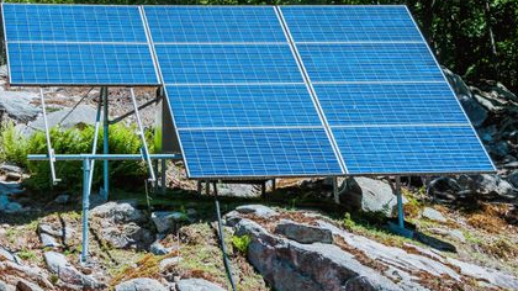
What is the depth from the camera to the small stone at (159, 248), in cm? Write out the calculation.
Edge pixels: (151, 243), (168, 254)
Real size across the view ≈ 25.5 cm
Size in pixels = √((168 − 151)² + (254 − 243)²) = 20 px
Focal length ≈ 950 px
Depth = focal length × real size / size in pixels = 950 × 25.5 / 20 = 1211.2 cm
